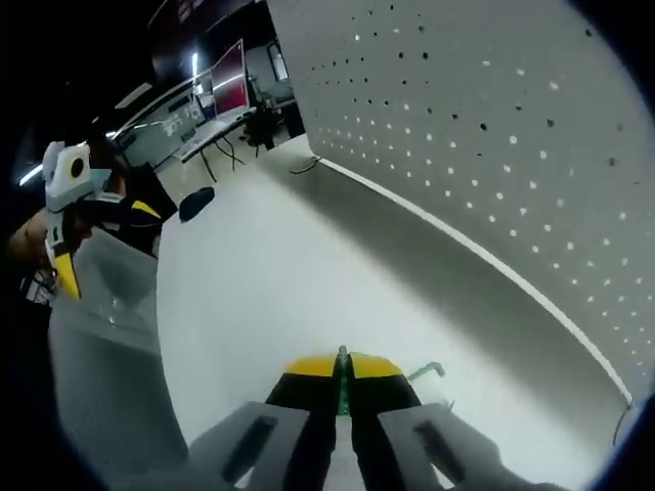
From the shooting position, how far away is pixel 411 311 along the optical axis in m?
0.18

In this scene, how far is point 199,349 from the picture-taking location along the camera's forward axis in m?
0.19

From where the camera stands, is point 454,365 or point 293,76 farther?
point 293,76

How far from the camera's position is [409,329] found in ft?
0.55

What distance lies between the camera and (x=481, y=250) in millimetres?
198

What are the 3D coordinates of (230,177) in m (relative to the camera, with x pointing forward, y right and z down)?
(0.461, -0.270, -0.183)

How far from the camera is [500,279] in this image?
17.3 cm

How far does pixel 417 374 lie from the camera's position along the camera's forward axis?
0.14 meters

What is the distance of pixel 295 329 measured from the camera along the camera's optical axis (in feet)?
0.62

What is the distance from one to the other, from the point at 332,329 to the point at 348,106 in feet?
0.83

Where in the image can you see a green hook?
(342,384)

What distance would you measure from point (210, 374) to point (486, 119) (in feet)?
1.10

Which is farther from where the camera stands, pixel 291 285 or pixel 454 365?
pixel 291 285

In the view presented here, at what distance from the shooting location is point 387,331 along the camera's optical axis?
0.17 metres

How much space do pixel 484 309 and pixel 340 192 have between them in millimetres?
242

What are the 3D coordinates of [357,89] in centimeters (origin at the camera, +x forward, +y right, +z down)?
(19.3, 1.9, -18.3)

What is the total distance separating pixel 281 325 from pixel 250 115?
1.974 feet

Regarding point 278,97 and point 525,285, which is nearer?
point 525,285
